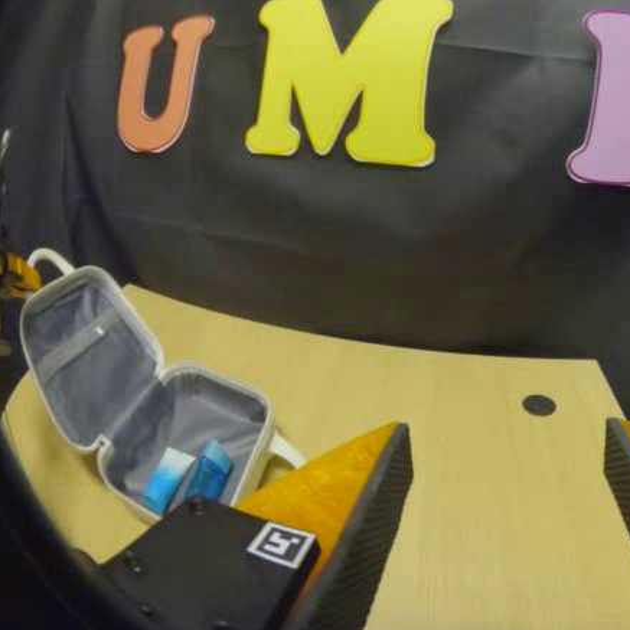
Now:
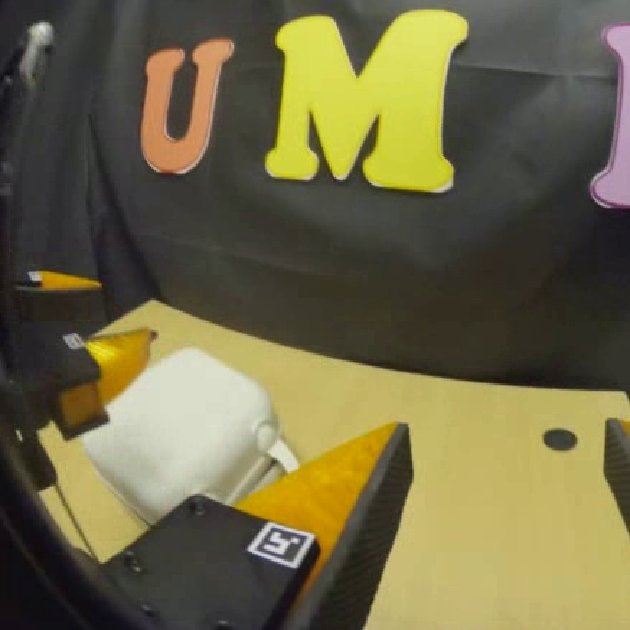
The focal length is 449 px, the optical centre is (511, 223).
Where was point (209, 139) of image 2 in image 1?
[188, 116]
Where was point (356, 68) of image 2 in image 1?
[341, 45]
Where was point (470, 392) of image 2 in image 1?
[450, 363]
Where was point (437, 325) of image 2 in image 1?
[417, 297]
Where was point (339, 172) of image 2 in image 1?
[321, 147]
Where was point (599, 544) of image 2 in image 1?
[587, 504]
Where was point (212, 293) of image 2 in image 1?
[189, 272]
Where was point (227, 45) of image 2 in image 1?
[207, 21]
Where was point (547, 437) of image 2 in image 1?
[525, 404]
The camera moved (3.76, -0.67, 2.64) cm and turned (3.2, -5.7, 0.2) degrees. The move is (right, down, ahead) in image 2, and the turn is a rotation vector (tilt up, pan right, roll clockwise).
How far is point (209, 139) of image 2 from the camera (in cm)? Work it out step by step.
Match in image 1: (188, 116)
Lens distortion: too large to triangulate
Estimated depth ~ 72.0 cm
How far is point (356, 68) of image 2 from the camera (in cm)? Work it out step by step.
Match in image 1: (341, 45)
Lens distortion: too large to triangulate
Estimated depth ~ 64.5 cm
